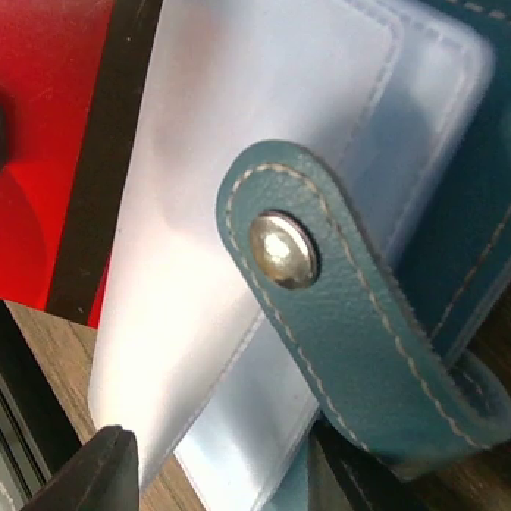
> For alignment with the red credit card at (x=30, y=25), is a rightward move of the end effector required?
no
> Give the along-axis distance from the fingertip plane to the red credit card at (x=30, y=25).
Around 28 millimeters forward.
